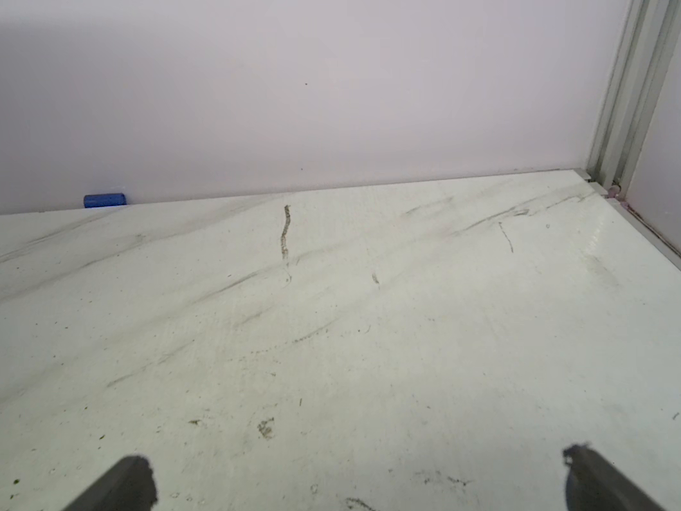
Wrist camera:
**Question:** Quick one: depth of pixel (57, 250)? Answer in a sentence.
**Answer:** Pixel (57, 250) is at a depth of 348 millimetres.

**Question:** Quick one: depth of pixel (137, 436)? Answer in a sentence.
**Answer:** Pixel (137, 436) is at a depth of 226 millimetres.

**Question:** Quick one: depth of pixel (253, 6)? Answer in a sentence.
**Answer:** Pixel (253, 6) is at a depth of 343 millimetres.

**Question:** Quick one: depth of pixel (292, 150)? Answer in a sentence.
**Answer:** Pixel (292, 150) is at a depth of 417 millimetres.

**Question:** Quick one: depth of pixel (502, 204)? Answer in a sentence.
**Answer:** Pixel (502, 204) is at a depth of 369 millimetres.

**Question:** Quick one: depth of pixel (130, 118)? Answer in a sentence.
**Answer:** Pixel (130, 118) is at a depth of 388 millimetres.

